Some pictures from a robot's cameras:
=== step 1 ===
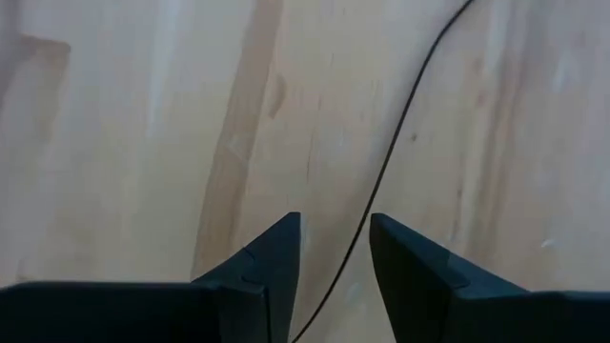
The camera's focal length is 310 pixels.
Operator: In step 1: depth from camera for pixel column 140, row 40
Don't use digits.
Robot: Five inches
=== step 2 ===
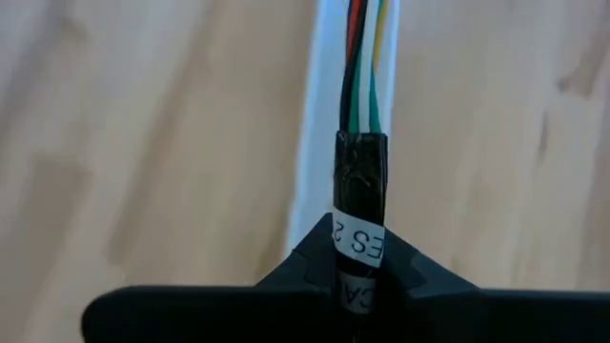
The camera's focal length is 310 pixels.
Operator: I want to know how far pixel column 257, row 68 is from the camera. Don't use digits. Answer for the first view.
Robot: Five inches
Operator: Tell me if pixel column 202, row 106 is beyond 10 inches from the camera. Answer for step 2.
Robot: No
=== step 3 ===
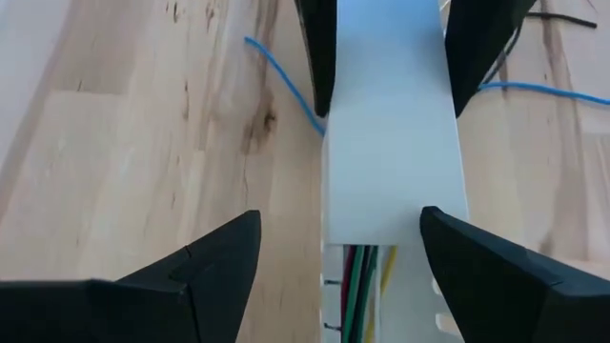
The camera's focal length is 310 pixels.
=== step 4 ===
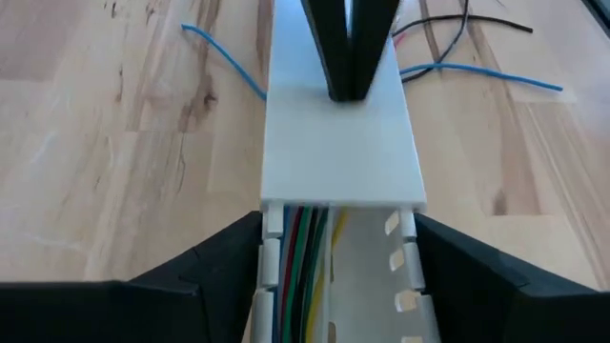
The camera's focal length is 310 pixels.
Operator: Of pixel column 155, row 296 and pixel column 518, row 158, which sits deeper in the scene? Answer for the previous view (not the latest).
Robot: Pixel column 518, row 158
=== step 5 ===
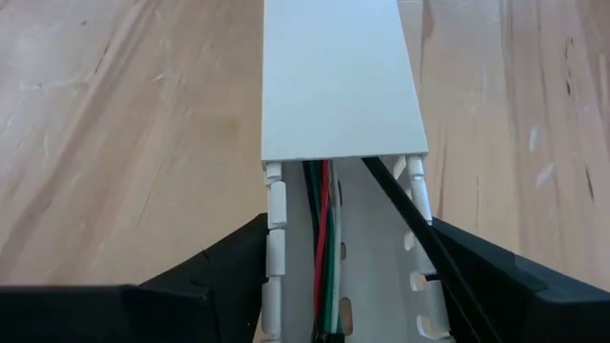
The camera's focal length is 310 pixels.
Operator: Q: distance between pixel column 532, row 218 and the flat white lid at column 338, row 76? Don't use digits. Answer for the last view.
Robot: Four inches
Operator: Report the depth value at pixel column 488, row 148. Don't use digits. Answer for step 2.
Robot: Nine inches
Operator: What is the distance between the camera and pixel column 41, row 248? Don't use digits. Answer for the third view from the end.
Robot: Five inches
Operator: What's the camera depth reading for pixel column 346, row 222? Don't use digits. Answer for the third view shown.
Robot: Four inches
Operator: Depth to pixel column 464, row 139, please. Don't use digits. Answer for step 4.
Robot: Seven inches
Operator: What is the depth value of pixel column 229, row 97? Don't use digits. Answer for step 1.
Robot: Five inches
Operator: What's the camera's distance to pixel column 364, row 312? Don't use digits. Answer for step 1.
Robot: Five inches
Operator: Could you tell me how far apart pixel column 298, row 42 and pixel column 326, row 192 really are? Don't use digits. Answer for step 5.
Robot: Two inches
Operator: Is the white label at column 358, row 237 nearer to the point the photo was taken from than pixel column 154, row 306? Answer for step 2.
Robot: No
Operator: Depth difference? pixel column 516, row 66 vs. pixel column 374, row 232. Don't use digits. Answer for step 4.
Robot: Four inches
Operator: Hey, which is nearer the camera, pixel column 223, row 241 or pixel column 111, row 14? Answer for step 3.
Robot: Pixel column 223, row 241
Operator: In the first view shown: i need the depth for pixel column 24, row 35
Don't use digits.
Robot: Five inches
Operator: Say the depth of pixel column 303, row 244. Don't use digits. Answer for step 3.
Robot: Five inches
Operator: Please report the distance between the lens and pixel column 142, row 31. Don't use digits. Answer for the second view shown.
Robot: Nine inches
